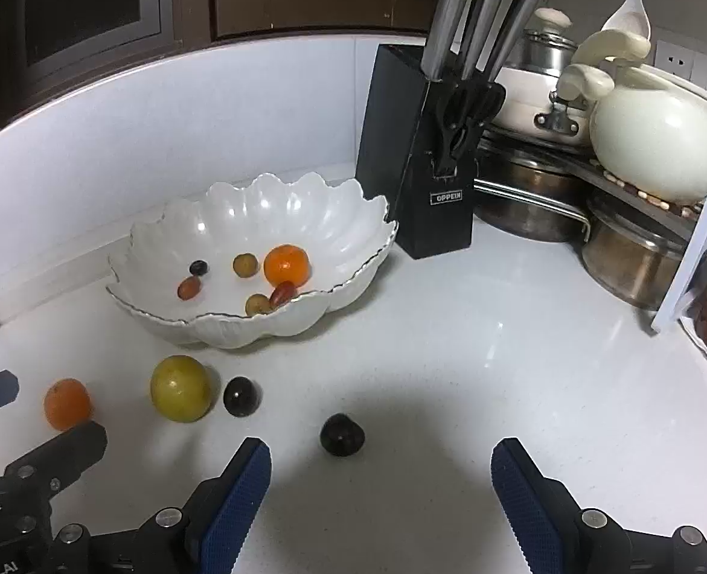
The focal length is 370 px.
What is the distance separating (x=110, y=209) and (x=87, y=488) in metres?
0.345

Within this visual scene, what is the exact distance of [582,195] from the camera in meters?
0.395

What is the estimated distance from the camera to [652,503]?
16.3 cm

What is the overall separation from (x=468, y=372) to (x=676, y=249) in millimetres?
270

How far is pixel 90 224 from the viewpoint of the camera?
398 millimetres

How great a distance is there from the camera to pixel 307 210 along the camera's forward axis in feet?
1.460

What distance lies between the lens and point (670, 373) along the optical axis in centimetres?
25.8

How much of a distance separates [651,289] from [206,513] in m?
0.449

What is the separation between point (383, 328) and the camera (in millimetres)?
323

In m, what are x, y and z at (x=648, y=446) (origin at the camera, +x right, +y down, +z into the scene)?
(0.227, 0.115, 0.201)

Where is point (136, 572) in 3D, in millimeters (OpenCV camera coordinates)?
(-45, 53, 48)

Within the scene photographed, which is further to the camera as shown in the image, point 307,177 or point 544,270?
point 307,177

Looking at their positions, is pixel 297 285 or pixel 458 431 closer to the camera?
pixel 458 431

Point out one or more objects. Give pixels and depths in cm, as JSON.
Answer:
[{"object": "black knife block", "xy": [424, 166], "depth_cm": 36.4}, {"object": "yellow-green fruit", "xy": [181, 388], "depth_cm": 23.0}, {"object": "cream ceramic pot", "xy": [657, 142], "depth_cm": 23.6}, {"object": "white scalloped bowl", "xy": [340, 221], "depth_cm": 42.1}]

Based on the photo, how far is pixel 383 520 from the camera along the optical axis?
0.185m

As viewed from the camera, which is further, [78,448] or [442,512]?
[442,512]

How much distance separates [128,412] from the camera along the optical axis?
0.252 metres

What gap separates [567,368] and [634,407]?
72 mm
